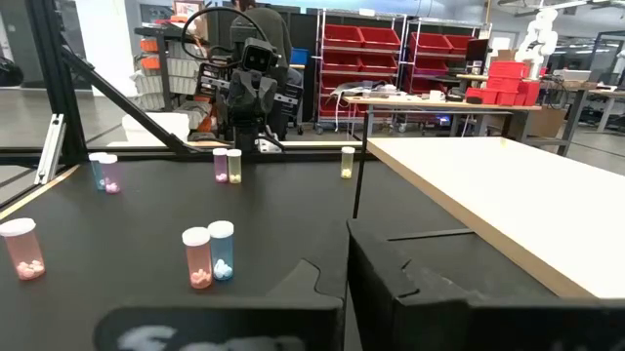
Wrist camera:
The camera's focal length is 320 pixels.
tool tip to the pink bottle at (18, 228) along axis (millimetres)	184
camera depth of the white cap at (220, 228) (millimetres)	334
the pink bottle at (18, 228) horizontal side vs hand	left
